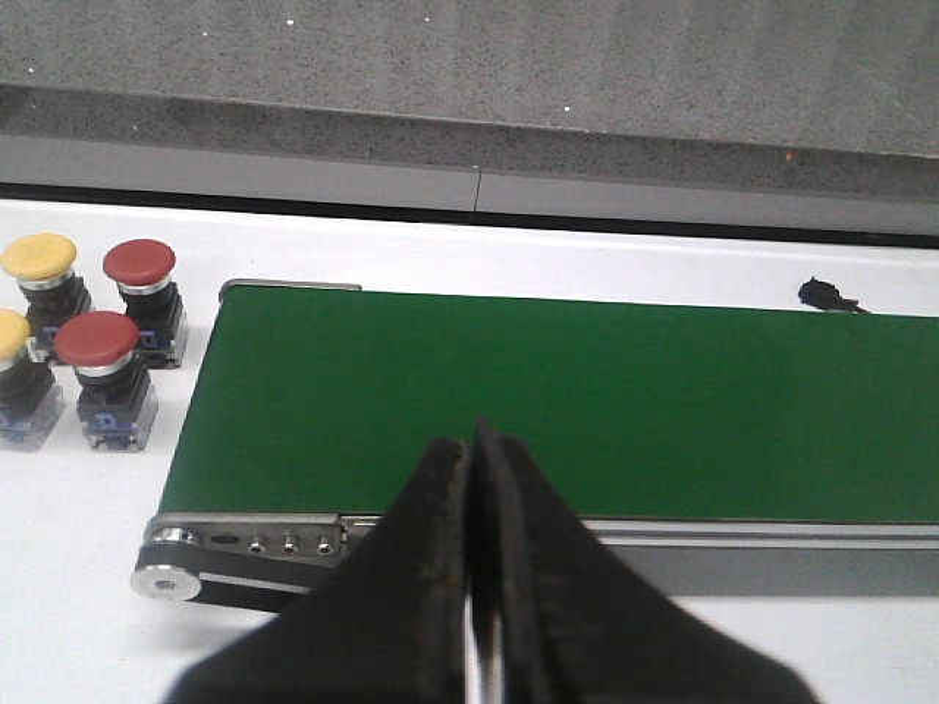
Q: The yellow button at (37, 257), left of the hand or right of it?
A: Left
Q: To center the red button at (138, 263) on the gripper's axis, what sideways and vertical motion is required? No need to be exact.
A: Left by 18 cm / down by 4 cm
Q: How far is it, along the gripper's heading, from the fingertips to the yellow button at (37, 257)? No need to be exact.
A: 30 cm
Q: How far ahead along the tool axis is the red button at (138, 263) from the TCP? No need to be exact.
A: 30 cm
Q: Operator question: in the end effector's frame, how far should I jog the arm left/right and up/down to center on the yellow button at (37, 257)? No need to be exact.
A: Left by 24 cm / down by 4 cm
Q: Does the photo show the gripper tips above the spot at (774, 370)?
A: No
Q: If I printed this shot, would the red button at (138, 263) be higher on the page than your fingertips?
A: Yes
